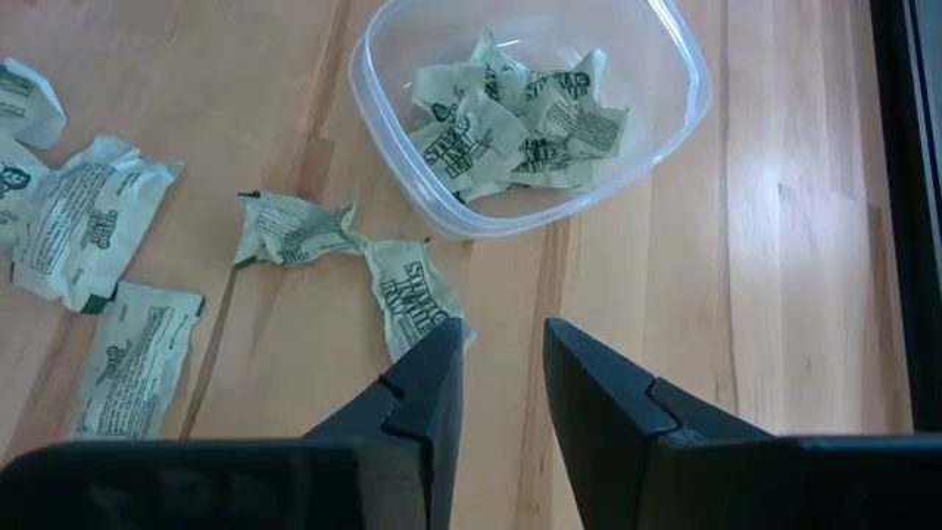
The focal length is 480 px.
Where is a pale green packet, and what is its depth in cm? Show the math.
Pixel: (149, 318)
Edge pixels: (90, 353), (178, 378)
Apparent size = √((178 - 90)² + (378 - 353)²) = 91 px
True size ≈ 2.8 cm
Distance = focal length × true size / apparent size = 480 × 2.8 / 91 = 14.8 cm
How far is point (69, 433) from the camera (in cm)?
14.4
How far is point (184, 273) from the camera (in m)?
0.164
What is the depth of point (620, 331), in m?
0.216
